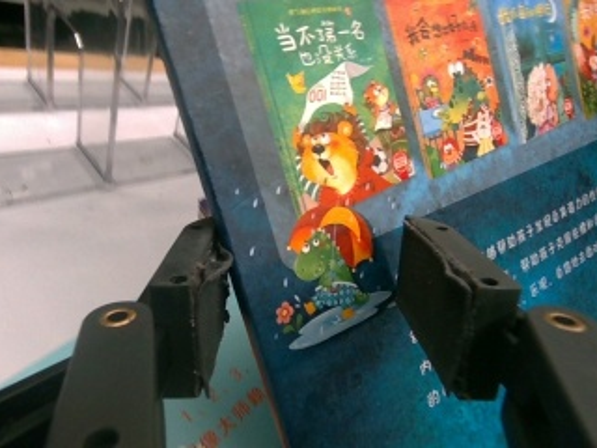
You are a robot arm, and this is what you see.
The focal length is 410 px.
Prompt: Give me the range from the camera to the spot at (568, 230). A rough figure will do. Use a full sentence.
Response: The estimated depth of the spot at (568, 230) from the camera is 19 cm.

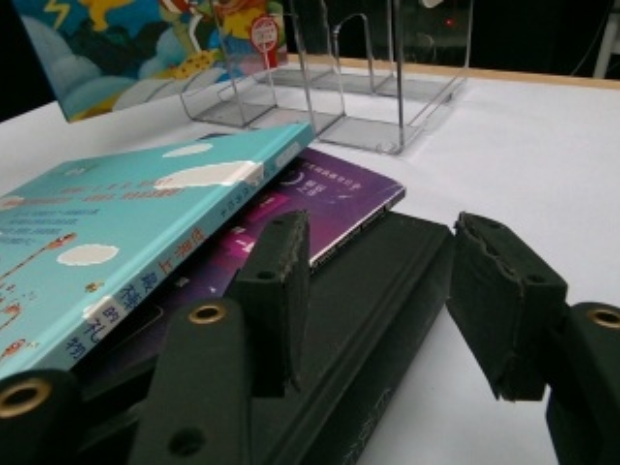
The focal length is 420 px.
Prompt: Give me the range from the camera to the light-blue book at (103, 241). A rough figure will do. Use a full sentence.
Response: The estimated depth of the light-blue book at (103, 241) from the camera is 19 cm.

